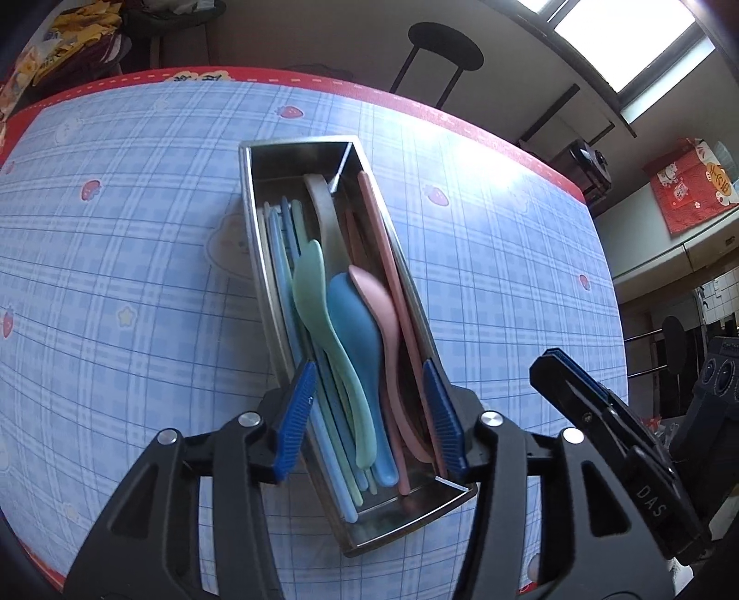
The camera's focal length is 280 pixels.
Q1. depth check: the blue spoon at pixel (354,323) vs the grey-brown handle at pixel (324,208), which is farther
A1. That would be the grey-brown handle.

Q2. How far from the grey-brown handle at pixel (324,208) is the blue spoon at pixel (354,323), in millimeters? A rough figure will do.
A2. About 91 millimetres, straight-line.

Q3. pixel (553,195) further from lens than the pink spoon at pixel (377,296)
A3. Yes

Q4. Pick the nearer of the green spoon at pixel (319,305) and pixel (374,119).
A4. Going with the green spoon at pixel (319,305).

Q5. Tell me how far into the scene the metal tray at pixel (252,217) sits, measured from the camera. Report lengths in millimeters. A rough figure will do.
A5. The metal tray at pixel (252,217) sits about 159 millimetres away.

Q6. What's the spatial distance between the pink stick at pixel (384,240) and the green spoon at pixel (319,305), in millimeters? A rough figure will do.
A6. It's about 59 millimetres.

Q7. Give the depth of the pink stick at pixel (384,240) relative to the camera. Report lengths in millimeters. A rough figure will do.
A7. Around 183 millimetres.

